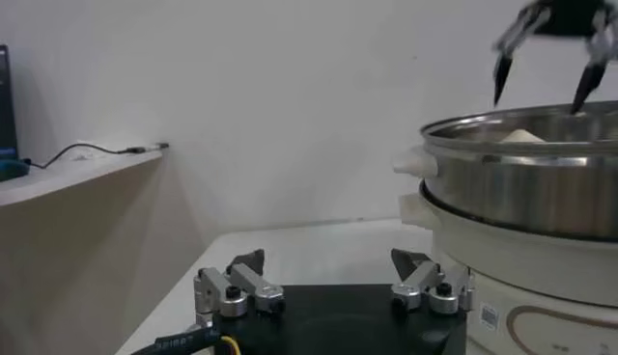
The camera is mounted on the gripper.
* **the handle @ (x=415, y=163) width estimate:** 4.6 centimetres
* **sensor-to-handle @ (x=415, y=163) distance:** 33.7 centimetres
